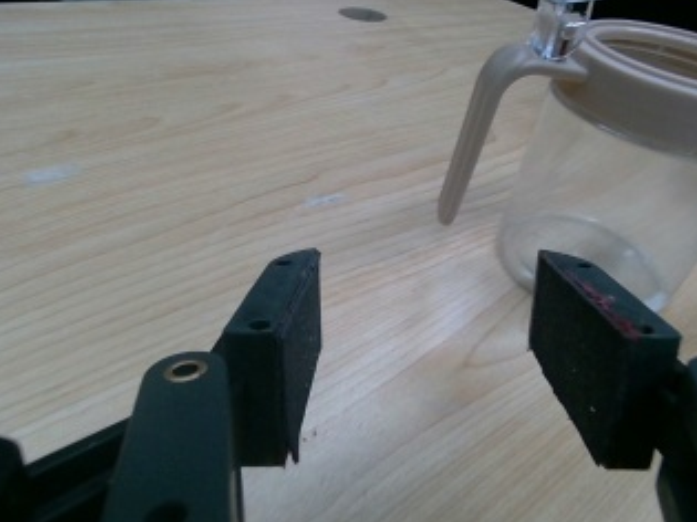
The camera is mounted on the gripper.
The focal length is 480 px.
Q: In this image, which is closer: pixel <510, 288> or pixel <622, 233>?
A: For pixel <510, 288> versus pixel <622, 233>, closer to the camera is pixel <622, 233>.
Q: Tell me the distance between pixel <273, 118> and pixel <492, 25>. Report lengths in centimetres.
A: The 3D distance between pixel <273, 118> and pixel <492, 25> comes to 34.5 cm.
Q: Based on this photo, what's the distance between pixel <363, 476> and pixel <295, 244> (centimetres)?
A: The distance from pixel <363, 476> to pixel <295, 244> is 10.4 cm.
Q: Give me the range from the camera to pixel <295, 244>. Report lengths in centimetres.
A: The camera is separated from pixel <295, 244> by 20.9 cm.
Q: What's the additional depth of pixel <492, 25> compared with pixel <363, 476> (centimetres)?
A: Behind pixel <363, 476>, at a greater camera distance, sits pixel <492, 25>, by 38.1 cm.
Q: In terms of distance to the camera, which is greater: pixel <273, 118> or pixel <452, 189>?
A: Of pixel <273, 118> and pixel <452, 189>, the one farther from the camera is pixel <273, 118>.
